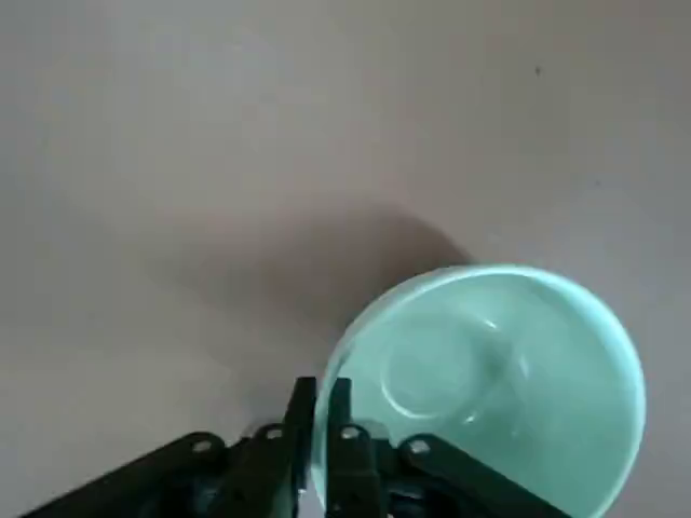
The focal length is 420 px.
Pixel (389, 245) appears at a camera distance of 18 cm.
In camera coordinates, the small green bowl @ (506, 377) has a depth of 18 cm.
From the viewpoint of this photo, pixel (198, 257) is 18 cm away.
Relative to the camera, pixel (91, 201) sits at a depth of 17 cm.
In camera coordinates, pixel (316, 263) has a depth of 18 cm.
